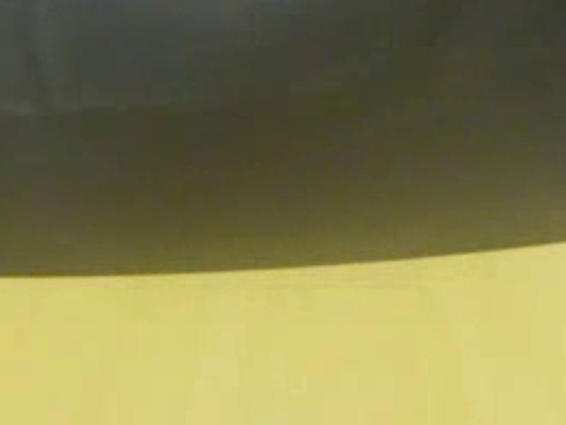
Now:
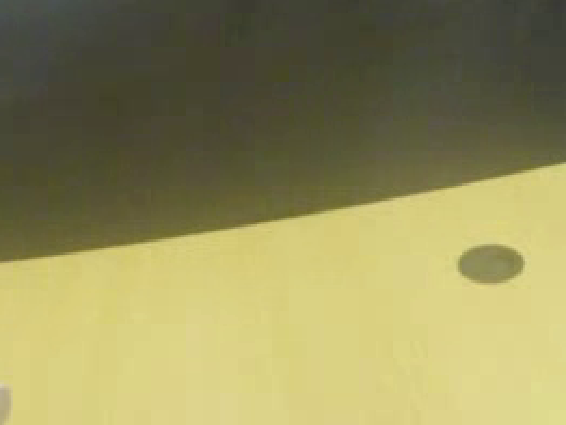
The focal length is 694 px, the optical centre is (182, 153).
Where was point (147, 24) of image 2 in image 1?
[329, 36]
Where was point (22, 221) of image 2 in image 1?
[159, 233]
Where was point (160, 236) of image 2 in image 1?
[306, 262]
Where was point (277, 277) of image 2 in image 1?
[434, 319]
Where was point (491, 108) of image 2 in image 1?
out of view
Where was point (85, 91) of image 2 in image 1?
[250, 102]
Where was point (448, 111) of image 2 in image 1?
out of view
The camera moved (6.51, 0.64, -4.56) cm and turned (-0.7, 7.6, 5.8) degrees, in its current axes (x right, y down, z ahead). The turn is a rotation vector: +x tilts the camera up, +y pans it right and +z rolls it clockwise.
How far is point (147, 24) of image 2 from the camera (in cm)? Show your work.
In image 1: (329, 36)
Lens distortion: too large to triangulate
Depth ≈ 60.9 cm
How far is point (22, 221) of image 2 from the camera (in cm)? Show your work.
In image 1: (159, 233)
Lens distortion: too large to triangulate
Depth ≈ 71.7 cm
